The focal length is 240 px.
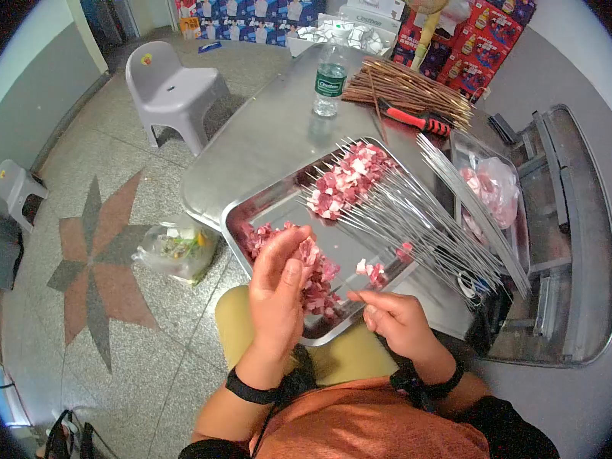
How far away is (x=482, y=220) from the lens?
39.0 cm

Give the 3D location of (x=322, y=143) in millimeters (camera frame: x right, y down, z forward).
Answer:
(42, -219, 568)

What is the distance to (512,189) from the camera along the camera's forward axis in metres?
0.36

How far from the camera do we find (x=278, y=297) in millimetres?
221

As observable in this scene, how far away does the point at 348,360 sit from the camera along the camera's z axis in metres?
0.38

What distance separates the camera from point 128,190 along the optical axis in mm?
984

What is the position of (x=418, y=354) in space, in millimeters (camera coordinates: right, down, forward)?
(132, 147, 225)

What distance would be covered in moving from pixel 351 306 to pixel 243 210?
9.89 inches

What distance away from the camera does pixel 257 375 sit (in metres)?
0.22

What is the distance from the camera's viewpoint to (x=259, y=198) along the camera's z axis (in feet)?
1.41

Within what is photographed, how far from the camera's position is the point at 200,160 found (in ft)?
1.53

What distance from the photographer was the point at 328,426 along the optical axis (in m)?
0.21

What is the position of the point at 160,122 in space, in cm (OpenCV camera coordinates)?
(-74.1, -54.8, 93.5)
